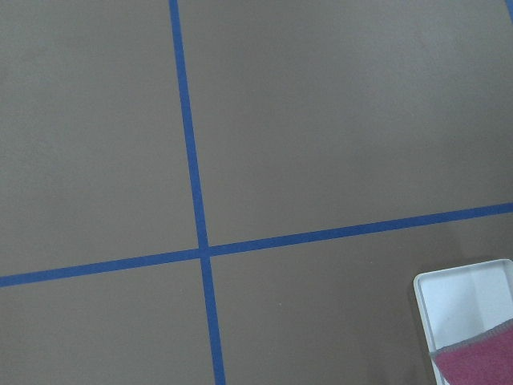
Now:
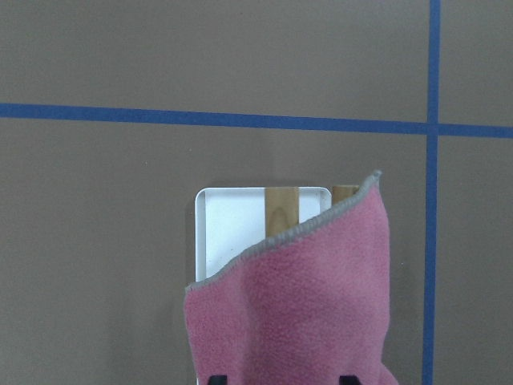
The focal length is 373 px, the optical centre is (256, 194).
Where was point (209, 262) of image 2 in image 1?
[434, 331]
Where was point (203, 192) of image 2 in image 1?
[418, 278]
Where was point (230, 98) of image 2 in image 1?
[418, 205]
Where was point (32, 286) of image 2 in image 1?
[312, 368]
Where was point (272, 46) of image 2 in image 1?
[438, 163]
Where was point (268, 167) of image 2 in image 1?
[458, 250]
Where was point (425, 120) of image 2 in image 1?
out of view
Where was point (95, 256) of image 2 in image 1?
[351, 338]
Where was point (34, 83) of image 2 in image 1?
[288, 221]
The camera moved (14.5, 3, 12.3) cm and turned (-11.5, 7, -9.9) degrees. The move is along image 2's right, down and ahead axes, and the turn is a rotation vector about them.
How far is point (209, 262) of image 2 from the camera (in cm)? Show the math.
Match in image 1: (434, 331)
Lens distortion: small
Corrected for the turn = (434, 331) rotated by (11.5, -7, 9.9) degrees = (356, 269)
Parallax in x = 356 − 209 = 147 px
Pixels from centre = 356 − 256 = 100 px
Depth = (focal length × move right − pixels from centre × move ahead) / parallax = (373 × 14.5 − 100 × 12.3) / 147 = (5408.5 − 1230) / 147 = 4178.5 / 147 = 28.4 cm
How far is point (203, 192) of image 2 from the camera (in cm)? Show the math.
Match in image 1: (418, 278)
Lens distortion: small
Corrected for the turn = (418, 278) rotated by (11.5, -7, 9.9) degrees = (353, 221)
Parallax in x = 353 − 203 = 150 px
Pixels from centre = 353 − 256 = 97 px
Depth = (focal length × move right − pixels from centre × move ahead) / parallax = (373 × 14.5 − 97 × 12.3) / 150 = (5408.5 − 1193.1) / 150 = 4215.4 / 150 = 28.1 cm
